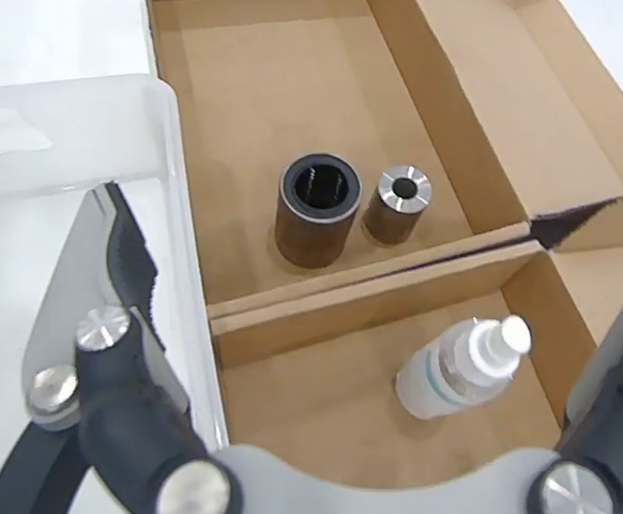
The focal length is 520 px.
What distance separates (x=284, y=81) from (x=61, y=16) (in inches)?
7.70

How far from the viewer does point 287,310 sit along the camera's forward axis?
0.975ft

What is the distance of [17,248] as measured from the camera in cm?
36.8

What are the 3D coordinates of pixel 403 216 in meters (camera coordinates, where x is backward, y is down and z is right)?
(-0.348, -0.026, 0.059)

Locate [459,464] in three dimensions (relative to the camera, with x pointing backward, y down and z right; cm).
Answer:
(-33.6, 12.9, 9.1)

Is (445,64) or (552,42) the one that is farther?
(552,42)

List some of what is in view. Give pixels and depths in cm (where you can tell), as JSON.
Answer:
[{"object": "smaller silver cylinder", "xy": [397, 205], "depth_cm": 34.5}, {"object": "white dropper bottle", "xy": [454, 373], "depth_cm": 26.2}, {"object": "black cylinder", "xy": [320, 209]}]

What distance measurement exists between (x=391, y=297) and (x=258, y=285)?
96 mm

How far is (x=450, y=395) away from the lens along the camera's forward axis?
0.907 feet

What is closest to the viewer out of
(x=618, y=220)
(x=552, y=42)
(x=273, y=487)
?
(x=273, y=487)

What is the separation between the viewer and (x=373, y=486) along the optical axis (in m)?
0.329

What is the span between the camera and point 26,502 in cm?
8.7

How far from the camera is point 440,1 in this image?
1.400 feet

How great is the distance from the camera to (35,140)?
0.334m

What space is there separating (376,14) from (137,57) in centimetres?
22.1

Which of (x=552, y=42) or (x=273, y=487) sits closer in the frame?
(x=273, y=487)

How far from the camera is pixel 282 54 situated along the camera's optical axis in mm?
446

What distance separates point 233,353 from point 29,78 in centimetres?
27.6
